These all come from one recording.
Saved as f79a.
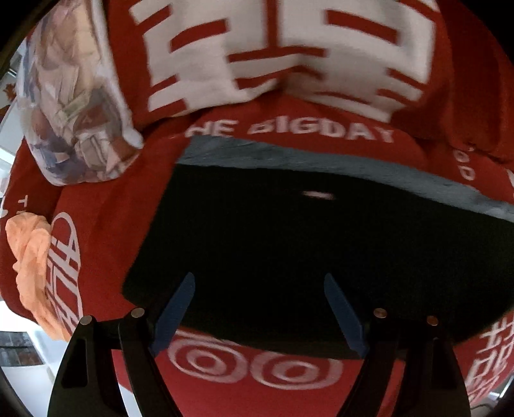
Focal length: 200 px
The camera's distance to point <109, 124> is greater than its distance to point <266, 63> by 3.2 cm.
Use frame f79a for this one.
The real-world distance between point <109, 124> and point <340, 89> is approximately 27.6 cm.
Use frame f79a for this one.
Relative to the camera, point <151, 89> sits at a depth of 16.1 cm.
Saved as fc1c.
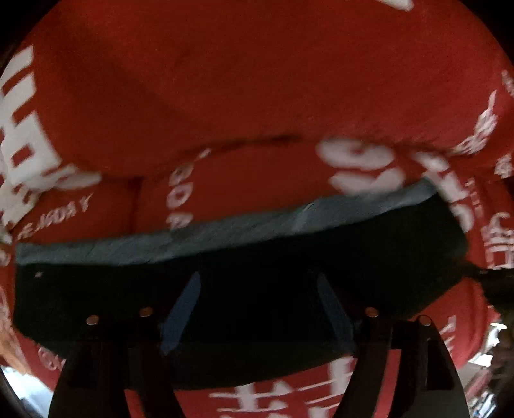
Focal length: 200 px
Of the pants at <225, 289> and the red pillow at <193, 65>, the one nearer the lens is the red pillow.
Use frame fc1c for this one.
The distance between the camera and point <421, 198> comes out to 22.6 cm.
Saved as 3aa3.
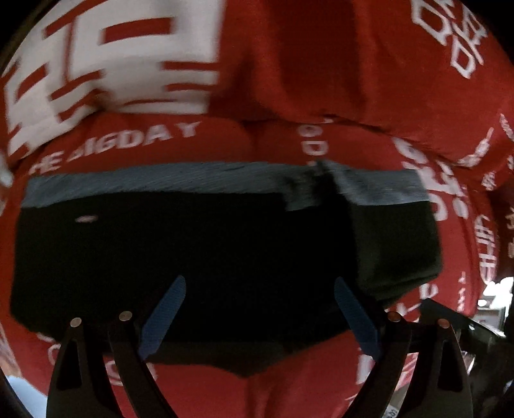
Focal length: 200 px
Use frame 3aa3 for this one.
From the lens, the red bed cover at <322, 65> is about 16.9 cm away.
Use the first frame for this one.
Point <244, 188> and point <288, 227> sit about 5.0 cm from each other.
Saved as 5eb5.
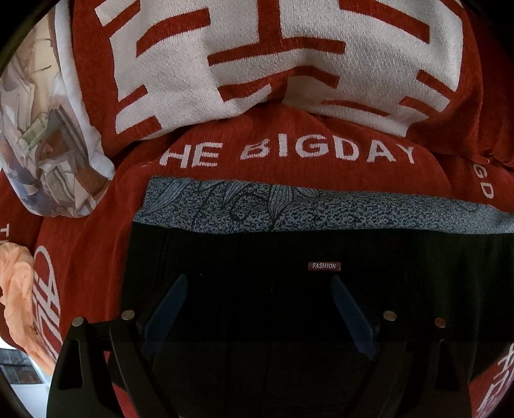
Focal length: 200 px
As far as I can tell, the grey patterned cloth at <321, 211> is 11.0 cm from the camera.
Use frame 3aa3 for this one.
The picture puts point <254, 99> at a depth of 21.0 cm.
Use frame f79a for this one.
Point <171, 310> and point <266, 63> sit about 20.9 cm from each other.
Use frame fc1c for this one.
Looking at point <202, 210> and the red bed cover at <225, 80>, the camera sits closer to the red bed cover at <225, 80>.
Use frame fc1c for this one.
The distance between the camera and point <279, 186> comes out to 22.8 cm.
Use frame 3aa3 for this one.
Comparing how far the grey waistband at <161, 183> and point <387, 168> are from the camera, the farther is point <387, 168>.
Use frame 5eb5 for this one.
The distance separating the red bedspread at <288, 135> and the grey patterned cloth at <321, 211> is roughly 9.2 cm.
